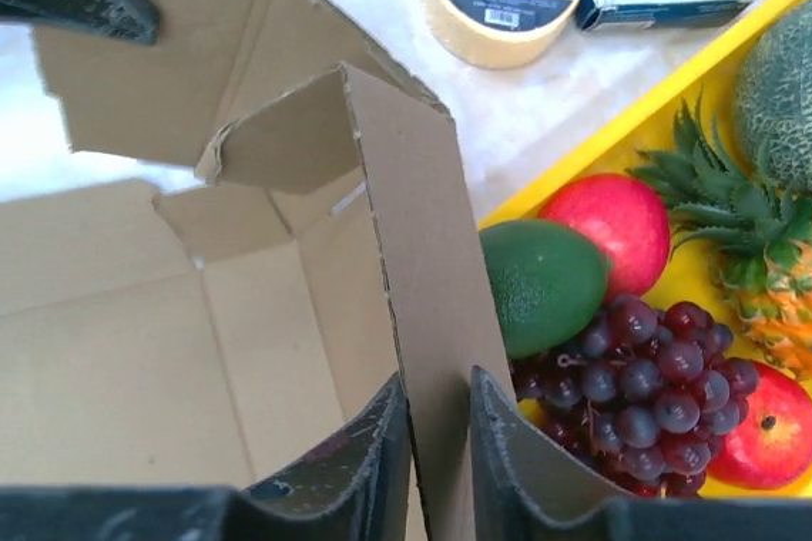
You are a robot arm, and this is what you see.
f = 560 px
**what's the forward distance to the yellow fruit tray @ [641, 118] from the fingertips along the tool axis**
Around 199 millimetres

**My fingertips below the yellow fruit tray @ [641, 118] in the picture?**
Yes

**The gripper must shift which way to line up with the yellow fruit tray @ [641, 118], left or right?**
Right

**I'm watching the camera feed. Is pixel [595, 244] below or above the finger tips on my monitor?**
Above

